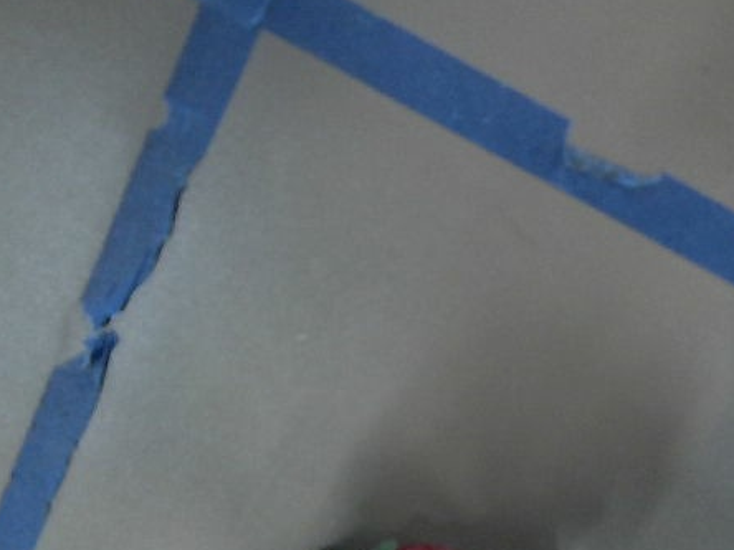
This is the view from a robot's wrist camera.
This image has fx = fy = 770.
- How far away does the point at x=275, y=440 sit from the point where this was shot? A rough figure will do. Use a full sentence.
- The distance from the camera to the point at x=275, y=440 comes out to 0.14 meters.
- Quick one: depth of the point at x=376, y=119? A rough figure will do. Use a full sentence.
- In this image, the depth of the point at x=376, y=119 is roughly 0.13 meters.
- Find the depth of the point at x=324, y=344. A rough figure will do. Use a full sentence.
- The distance between the lens and the point at x=324, y=344 is 0.14 meters.
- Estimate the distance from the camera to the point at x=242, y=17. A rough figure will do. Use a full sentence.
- The distance from the camera to the point at x=242, y=17 is 0.12 meters.
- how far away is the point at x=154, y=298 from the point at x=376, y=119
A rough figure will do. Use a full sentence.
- From the point at x=376, y=119 to the point at x=154, y=298 it is 0.05 meters.
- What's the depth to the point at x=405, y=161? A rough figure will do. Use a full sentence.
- In camera coordinates, the point at x=405, y=161 has a depth of 0.13 meters.
